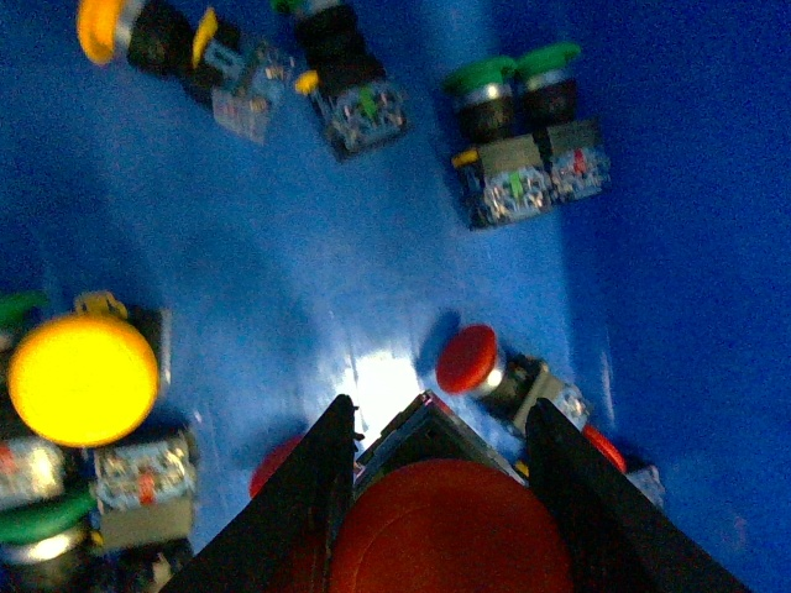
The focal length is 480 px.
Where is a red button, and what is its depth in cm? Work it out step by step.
Position in the image: (467, 358)
Edge pixels: (440, 387), (495, 333)
Apparent size = sqrt((495 - 440)**2 + (387 - 333)**2) = 77 px
True size ~ 3.7 cm
Depth = focal length * true size / apparent size = 480 * 3.7 / 77 = 23.1 cm
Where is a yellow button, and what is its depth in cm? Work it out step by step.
Position in the image: (83, 373)
Edge pixels: (82, 315), (82, 446)
Apparent size = 446 - 315 = 131 px
True size ~ 3.7 cm
Depth = focal length * true size / apparent size = 480 * 3.7 / 131 = 13.6 cm
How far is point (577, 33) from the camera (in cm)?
26.0
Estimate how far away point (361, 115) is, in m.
0.208
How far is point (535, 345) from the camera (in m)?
0.275
